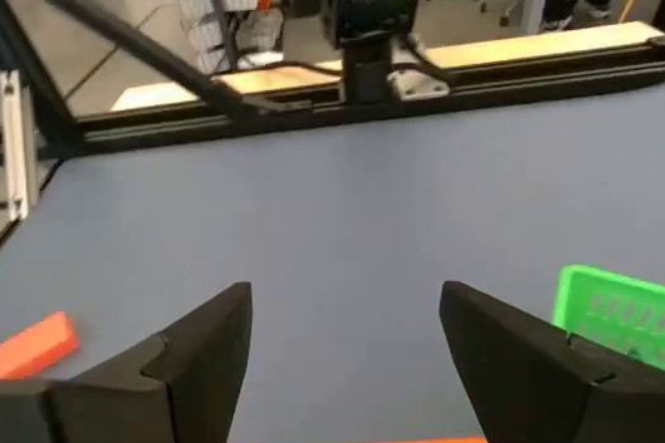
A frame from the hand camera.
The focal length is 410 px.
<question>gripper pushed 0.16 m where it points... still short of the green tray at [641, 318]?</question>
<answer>nope</answer>
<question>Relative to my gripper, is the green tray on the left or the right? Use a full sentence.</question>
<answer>From the hand's current position, the green tray is to the right.</answer>
